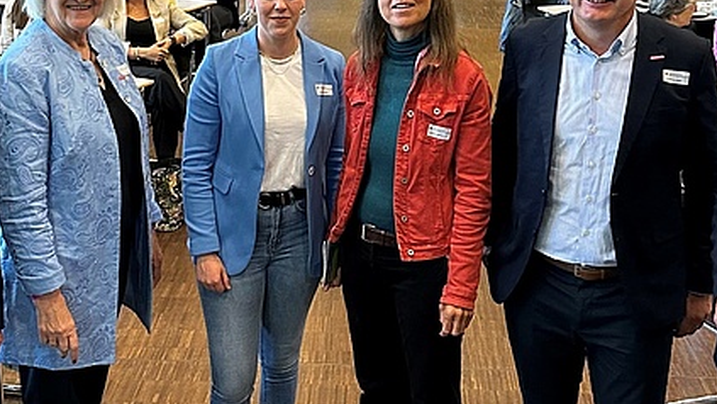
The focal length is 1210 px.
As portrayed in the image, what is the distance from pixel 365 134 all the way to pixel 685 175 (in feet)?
2.52

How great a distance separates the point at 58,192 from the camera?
113 inches

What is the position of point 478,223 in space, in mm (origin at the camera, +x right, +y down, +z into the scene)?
(290, 51, 2917)

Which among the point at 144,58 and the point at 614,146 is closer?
the point at 614,146

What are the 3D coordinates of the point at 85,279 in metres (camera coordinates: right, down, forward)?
(-0.68, 0.19, 2.98)

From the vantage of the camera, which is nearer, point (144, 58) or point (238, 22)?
point (144, 58)

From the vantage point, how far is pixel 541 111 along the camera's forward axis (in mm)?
2809

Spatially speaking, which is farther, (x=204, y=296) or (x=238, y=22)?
(x=238, y=22)

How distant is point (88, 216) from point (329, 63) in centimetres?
73

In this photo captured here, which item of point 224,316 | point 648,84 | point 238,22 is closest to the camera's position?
point 648,84

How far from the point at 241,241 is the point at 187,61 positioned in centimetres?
515

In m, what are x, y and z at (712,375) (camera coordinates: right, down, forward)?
(1.41, 0.69, 4.81)

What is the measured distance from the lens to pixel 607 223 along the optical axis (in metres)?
2.77

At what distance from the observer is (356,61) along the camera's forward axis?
302 cm

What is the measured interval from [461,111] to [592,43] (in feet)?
1.12

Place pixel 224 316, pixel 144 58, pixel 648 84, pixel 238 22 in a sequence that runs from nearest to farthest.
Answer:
pixel 648 84 < pixel 224 316 < pixel 144 58 < pixel 238 22

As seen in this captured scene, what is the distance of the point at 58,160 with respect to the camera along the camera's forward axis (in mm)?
2855

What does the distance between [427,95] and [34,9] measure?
0.96 m

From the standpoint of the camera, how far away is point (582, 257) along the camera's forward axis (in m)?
2.81

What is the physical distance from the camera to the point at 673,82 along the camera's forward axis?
2.71 metres

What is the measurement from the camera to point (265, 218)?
3.11m

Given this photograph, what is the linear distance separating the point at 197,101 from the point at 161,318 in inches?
90.5

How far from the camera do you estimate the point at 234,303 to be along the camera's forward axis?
3.18m
